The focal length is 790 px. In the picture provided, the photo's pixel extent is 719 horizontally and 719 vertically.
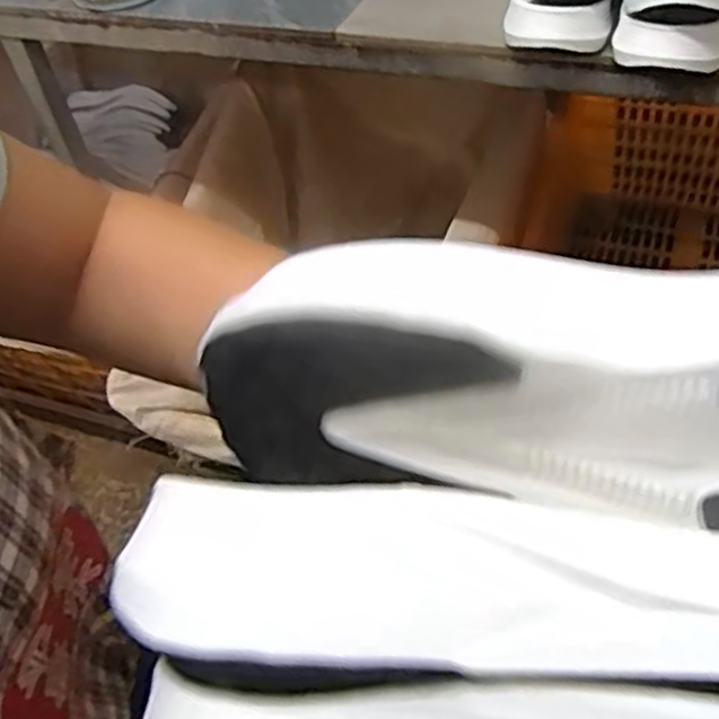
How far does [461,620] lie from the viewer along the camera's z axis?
196 millimetres

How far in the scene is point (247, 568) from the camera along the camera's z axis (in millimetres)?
205

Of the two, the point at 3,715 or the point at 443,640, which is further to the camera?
the point at 3,715

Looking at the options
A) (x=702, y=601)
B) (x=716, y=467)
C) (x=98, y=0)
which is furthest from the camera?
(x=98, y=0)

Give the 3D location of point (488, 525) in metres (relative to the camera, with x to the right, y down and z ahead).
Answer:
(0.032, 0.039, 0.197)

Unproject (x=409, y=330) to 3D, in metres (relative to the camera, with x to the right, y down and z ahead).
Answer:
(0.014, -0.009, 0.217)

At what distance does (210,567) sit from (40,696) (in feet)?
0.386

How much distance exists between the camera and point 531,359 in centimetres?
21.4

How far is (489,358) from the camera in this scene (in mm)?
217

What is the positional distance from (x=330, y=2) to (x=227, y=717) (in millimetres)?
735

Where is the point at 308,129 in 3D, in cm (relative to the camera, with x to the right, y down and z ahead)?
(-7.9, -37.2, 123.3)

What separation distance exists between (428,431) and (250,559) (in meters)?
0.069

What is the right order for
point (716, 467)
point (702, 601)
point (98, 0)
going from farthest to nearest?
point (98, 0), point (716, 467), point (702, 601)

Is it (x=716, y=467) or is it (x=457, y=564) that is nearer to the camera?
(x=457, y=564)

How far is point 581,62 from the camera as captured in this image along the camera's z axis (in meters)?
0.651

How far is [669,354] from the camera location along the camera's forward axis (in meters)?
0.208

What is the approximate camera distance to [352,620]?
0.643 feet

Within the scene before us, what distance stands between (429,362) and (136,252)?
0.190 metres

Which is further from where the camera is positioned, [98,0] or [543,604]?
[98,0]

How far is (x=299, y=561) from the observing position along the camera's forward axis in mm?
202

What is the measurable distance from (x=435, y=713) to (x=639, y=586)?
58 mm

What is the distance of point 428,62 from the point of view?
0.705m

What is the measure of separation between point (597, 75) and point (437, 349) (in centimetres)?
52.6
